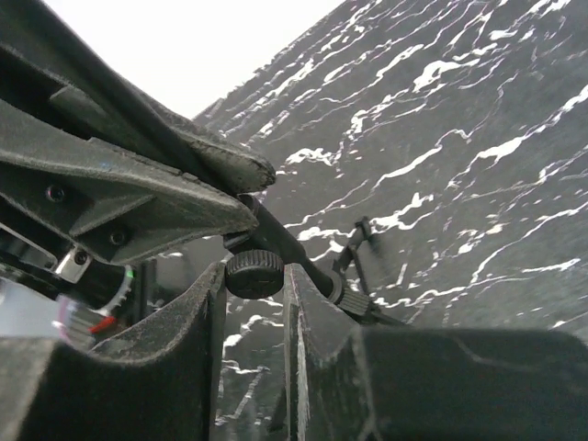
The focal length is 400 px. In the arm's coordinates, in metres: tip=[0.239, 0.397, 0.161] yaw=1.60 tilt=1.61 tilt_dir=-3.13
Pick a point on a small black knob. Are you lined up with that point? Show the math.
Small black knob: at (254, 266)
Where the gripper would land if lowered vertically: (255, 271)
Error right in the picture ≈ 0.007 m
Error up in the picture ≈ -0.006 m
Picture right, in the arm's axes = (cos(yaw), sin(yaw)) = (cos(1.60), sin(1.60)) = (-0.029, 1.000)
Picture up, in the arm's axes = (-sin(yaw), cos(yaw)) = (-1.000, -0.029)
Move = error right × picture right + error up × picture up = 0.007 × (-0.029, 1.000) + (-0.006) × (-1.000, -0.029) = (0.006, 0.007) m
New position = tip + move = (0.239, 0.397) + (0.006, 0.007) = (0.245, 0.404) m
Length of the move = √(0.006² + 0.007²) = 0.009 m
Lined up (within 0.02 m)? 0.009 < 0.02, so yes
